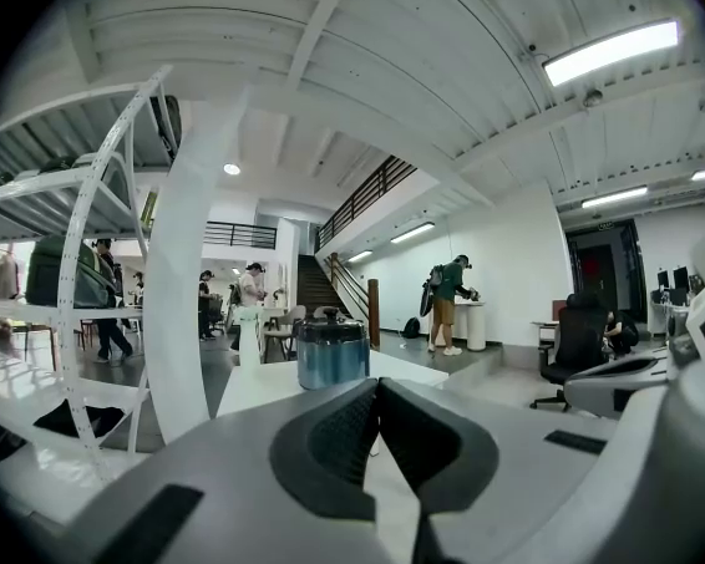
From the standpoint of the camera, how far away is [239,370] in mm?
784

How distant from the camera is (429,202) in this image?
2.69 metres

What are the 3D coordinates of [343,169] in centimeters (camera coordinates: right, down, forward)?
(-42.1, -423.5, 658.1)

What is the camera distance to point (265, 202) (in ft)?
20.77

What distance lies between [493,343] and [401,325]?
229.3 cm

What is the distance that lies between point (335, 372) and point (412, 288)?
3.98m

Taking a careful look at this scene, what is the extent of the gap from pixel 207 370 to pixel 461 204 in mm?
4824

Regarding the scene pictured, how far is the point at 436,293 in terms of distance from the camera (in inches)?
104.79

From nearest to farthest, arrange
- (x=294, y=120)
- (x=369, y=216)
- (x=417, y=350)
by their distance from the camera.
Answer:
(x=417, y=350) < (x=369, y=216) < (x=294, y=120)

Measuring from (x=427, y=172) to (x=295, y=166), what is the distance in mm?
6021

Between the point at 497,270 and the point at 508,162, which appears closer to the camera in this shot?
the point at 508,162

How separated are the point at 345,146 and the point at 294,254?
4.77 meters

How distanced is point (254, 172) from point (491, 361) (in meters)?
8.41

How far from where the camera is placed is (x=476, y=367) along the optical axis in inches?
75.45

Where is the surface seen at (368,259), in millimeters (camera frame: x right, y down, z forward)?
(487, -714, 5917)

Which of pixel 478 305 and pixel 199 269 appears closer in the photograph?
pixel 199 269

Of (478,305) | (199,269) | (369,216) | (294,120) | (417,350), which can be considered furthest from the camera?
(294,120)

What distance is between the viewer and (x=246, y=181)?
5.90 metres

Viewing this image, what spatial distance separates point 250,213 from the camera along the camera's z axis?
6119 mm

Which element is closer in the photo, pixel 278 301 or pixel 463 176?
pixel 463 176

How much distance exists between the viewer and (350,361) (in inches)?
22.53

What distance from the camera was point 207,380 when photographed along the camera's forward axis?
5.761 ft

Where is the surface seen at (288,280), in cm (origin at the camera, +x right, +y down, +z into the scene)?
(-102.0, -2.3, 295.5)
